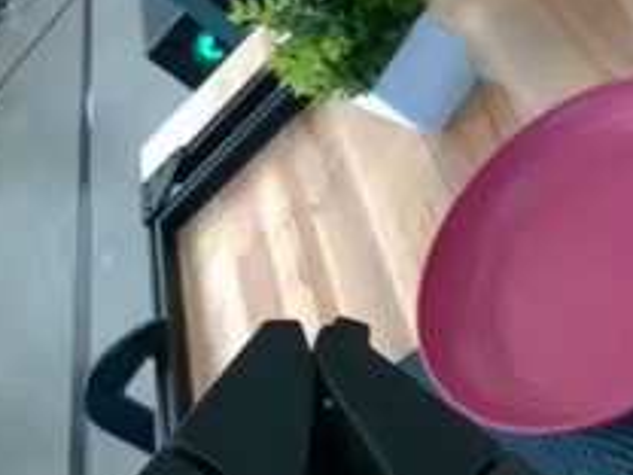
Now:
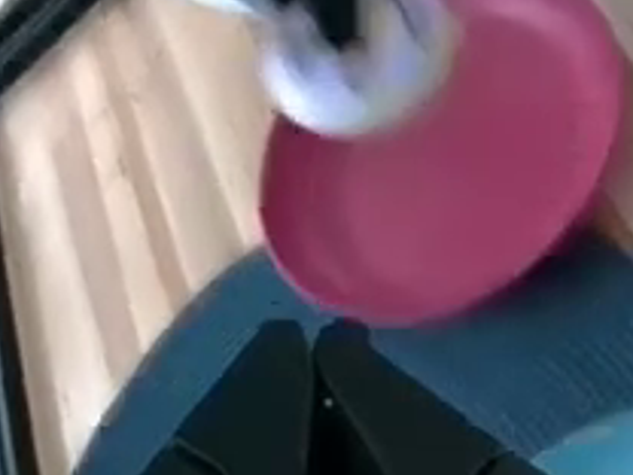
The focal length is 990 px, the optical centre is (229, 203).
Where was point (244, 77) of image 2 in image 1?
[416, 183]
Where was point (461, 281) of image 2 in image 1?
out of view
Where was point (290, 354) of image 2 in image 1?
on the gripper
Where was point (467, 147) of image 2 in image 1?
out of view
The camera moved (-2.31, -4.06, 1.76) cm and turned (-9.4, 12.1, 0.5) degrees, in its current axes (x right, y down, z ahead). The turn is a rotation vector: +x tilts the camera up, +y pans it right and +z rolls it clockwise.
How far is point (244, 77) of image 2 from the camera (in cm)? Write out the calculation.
Match in image 1: (416, 183)
Lens distortion: small
With the camera's turn undone = (416, 183) rotated by (9.4, -12.1, -0.5) degrees = (205, 19)
Shift in y = 19 − 77 = -58 px
Pixels from centre = 19 − 203 = -184 px
Depth = (focal length × move down − pixels from centre × move ahead) / shift = (990 × (-4.06) − (-184) × 1.76) / (-58) = (-4019.4 − (-323.84)) / (-58) = -3695.56 / (-58) = 63.7 cm
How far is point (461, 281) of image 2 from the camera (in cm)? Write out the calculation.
Match in image 1: out of view, so can't triangulate
Estimated depth ≈ 46.4 cm
